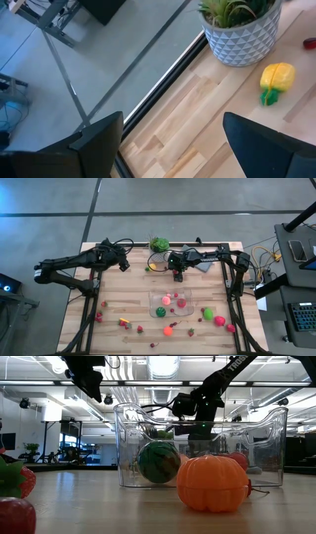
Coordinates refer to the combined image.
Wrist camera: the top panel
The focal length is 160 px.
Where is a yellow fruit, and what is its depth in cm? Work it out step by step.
Pixel: (277, 79)
Edges: (277, 63), (277, 100)
Apparent size = 100 - 63 = 37 px
Actual size ≈ 6.5 cm
Depth = focal length × actual size / apparent size = 160 × 6.5 / 37 = 28.1 cm
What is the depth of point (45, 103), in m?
2.428
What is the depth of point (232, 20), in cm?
25.5
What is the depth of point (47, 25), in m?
2.433
